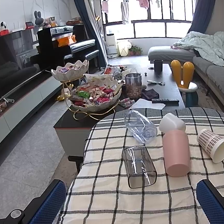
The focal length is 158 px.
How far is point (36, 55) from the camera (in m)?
1.856
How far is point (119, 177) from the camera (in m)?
0.389
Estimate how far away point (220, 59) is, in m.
1.638
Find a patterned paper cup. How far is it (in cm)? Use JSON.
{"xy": [214, 145], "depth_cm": 37.1}
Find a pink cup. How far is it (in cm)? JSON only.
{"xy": [176, 154], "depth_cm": 36.2}
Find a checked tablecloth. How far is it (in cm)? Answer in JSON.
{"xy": [145, 223], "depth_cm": 29.0}
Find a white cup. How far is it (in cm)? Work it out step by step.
Position in the image: (172, 122)
Edges: (159, 124), (183, 121)
Apparent span = √((183 − 159)² + (124 − 121)²) = 24 px
Real span ≈ 7.6 cm
Distance = focal length × real span ÷ apparent span = 158 × 7.6 ÷ 24 = 50.0 cm
